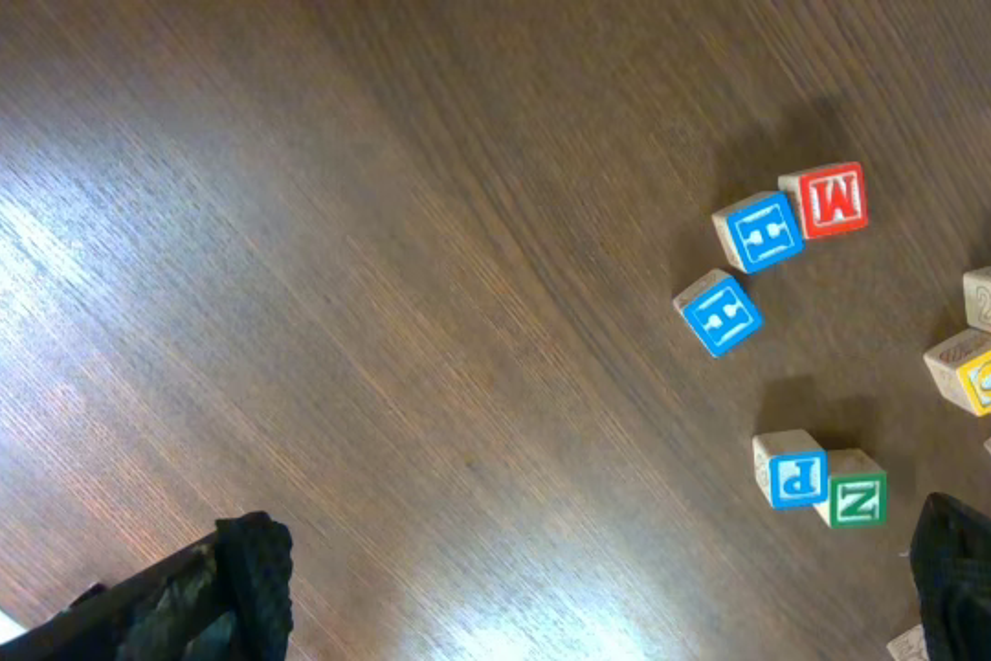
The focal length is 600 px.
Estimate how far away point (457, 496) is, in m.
0.345
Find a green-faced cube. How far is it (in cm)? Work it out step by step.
Position in the image: (852, 507)
Endpoints: (851, 450), (851, 526)
Span in the image = 526 - 450 = 76 px
True span ≈ 4.0 cm
Depth = focal length · true span / span in the image = 600 · 4.0 / 76 = 31.6 cm
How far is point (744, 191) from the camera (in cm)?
30.6
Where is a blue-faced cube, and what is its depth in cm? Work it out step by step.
Position in the image: (718, 311)
Endpoints: (696, 281), (740, 340)
Span in the image = √((740 - 696)² + (340 - 281)²) = 74 px
True span ≈ 3.6 cm
Depth = focal length · true span / span in the image = 600 · 3.6 / 74 = 29.2 cm
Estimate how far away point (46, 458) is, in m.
0.340
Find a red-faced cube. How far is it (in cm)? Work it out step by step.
Position in the image: (824, 190)
Endpoints: (795, 208), (865, 192)
Span in the image = √((865 - 795)² + (208 - 192)²) = 72 px
True span ≈ 3.3 cm
Depth = focal length · true span / span in the image = 600 · 3.3 / 72 = 27.5 cm
